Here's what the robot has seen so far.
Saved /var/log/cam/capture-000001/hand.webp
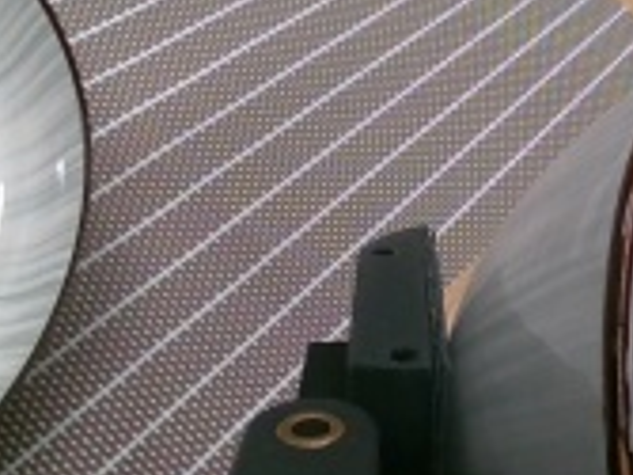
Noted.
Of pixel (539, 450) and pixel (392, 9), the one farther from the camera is pixel (392, 9).
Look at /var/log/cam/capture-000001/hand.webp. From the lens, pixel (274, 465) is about 69mm away.
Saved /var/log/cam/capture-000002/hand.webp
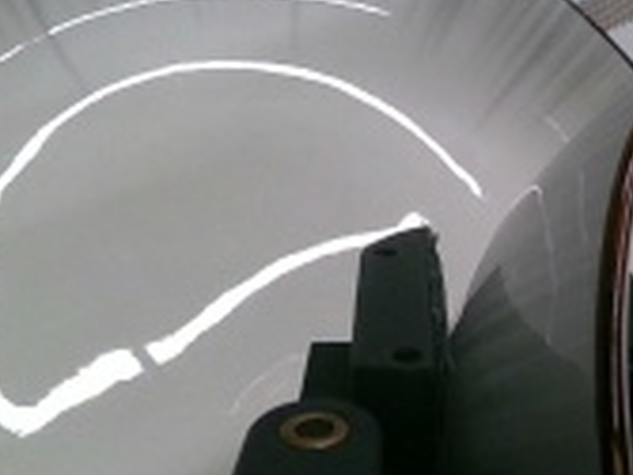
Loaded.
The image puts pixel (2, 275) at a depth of 139mm.
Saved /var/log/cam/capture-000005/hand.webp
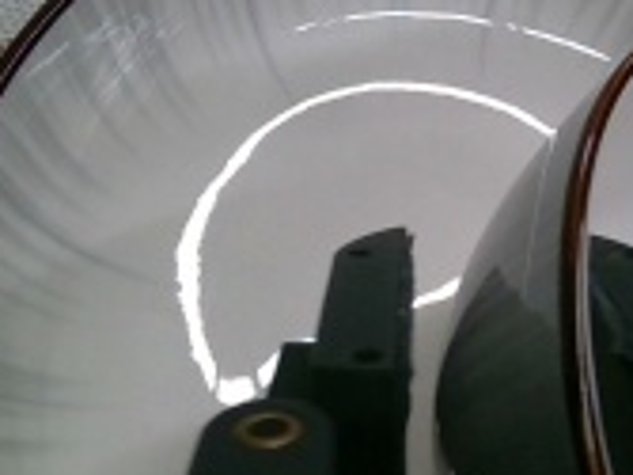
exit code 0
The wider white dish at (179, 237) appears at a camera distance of 134mm.
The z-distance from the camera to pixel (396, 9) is 162mm.
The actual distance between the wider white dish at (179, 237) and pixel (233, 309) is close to 14mm.
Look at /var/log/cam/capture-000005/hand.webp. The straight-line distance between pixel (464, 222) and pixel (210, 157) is 50mm.
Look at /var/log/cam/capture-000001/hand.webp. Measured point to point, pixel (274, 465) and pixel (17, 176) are 133mm apart.
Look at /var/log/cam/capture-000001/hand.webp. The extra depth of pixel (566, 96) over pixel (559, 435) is 201mm.
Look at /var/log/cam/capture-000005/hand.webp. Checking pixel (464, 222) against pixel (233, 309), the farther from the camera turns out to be pixel (464, 222).
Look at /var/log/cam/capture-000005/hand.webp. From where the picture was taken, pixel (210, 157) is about 141mm away.
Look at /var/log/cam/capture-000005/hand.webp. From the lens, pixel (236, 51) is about 145mm away.
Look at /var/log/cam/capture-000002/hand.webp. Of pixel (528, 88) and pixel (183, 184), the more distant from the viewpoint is pixel (528, 88).
